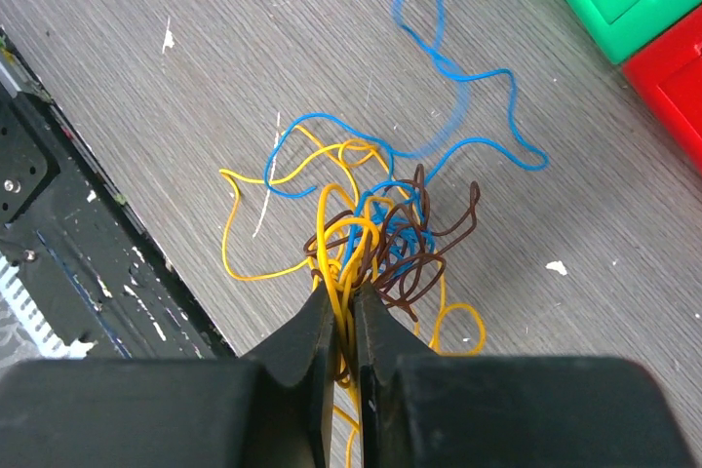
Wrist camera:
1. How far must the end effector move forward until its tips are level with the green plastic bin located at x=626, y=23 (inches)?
approx. 3.8 inches
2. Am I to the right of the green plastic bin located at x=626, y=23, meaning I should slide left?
no
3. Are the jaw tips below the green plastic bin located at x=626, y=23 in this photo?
yes
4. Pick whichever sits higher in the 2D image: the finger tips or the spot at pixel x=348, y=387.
the finger tips
